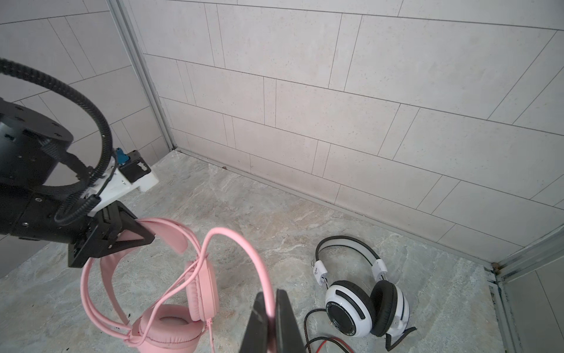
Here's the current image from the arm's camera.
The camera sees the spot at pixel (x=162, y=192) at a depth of 694 mm.
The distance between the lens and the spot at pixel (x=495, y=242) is 515 mm.
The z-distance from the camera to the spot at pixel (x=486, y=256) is 548 mm.
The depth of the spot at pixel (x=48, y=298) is 469 mm.
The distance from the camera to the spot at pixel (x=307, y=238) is 578 mm.
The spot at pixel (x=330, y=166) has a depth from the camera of 608 mm.
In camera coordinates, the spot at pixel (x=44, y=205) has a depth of 227 mm.
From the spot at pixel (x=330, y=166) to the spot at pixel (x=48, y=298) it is 789 mm.
